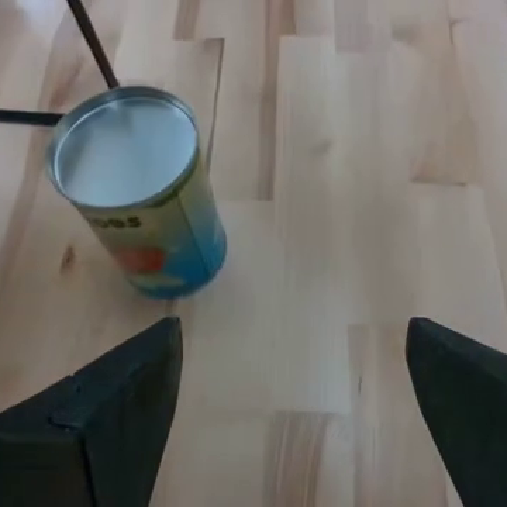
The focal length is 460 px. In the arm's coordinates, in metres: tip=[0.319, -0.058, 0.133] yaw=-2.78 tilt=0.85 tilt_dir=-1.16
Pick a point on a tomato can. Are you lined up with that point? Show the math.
Tomato can: pixel (138, 190)
Where the gripper would land if lowered straight down: (291, 427)
Gap right in the picture ≈ -0.060 m
Gap up in the picture ≈ 0.078 m
Picture right, in the arm's axes = (cos(yaw), sin(yaw)) = (cos(-2.78), sin(-2.78)) = (-0.935, -0.354)
Picture up, in the arm's axes = (-sin(yaw), cos(yaw)) = (0.354, -0.935)
Move = gap right · picture right + gap up · picture up = -0.060 · (-0.935, -0.354) + 0.078 · (0.354, -0.935) = (0.084, -0.052) m
New position = tip + move = (0.319, -0.058) + (0.084, -0.052) = (0.403, -0.110) m
Distance to move = √(0.084² + (-0.052)²) = 0.099 m
Lined up (within 0.02 m)? 0.099 ≥ 0.02, so no
